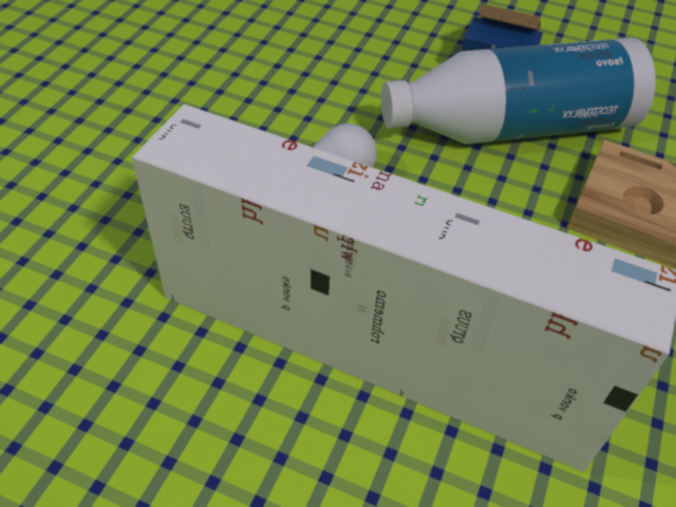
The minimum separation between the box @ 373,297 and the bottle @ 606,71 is 5 in.
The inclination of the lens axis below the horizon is 50°.
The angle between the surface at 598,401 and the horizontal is 90°.
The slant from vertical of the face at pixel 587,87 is 39°.
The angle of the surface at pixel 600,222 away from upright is 1°.
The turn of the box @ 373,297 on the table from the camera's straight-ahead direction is 68°.
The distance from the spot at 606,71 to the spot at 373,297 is 10 in.
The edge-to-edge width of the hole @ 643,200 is 1 in.
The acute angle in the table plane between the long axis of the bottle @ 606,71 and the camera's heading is 76°.
